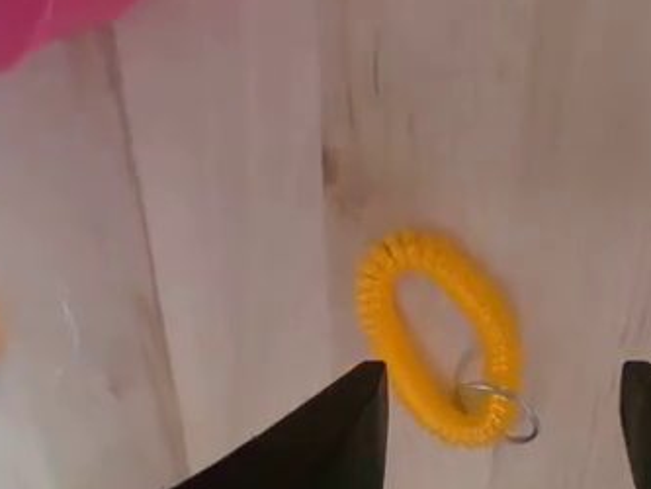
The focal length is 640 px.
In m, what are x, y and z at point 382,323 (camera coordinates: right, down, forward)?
(0.015, 0.021, 0.164)

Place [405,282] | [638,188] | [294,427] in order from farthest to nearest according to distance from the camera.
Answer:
1. [405,282]
2. [638,188]
3. [294,427]

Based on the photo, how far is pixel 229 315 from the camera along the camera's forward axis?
0.583 feet

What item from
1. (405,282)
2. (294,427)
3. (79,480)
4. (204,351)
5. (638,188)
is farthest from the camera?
(79,480)

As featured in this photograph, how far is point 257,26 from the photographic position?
147 millimetres

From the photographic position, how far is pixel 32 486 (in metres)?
0.22

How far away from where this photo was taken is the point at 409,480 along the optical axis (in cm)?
18.6

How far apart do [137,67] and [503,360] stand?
113 millimetres

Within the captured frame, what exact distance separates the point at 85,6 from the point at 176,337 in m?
0.09

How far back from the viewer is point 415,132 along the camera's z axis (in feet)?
0.48

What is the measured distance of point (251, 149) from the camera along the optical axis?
158 mm

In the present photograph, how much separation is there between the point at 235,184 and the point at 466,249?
2.30 inches

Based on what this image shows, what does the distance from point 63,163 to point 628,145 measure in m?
0.14

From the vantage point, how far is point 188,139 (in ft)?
0.53

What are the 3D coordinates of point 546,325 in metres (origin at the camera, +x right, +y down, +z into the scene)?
(0.057, 0.021, 0.156)

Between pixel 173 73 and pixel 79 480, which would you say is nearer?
pixel 173 73

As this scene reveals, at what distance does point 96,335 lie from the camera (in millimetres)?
190

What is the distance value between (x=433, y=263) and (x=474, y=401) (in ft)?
0.14

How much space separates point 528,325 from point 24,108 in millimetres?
134

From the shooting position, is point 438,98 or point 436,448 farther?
point 436,448

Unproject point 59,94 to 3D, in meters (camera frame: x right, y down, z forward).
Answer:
(-0.061, -0.035, 0.165)

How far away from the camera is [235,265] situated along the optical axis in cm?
17.1

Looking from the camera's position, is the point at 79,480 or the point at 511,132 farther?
the point at 79,480
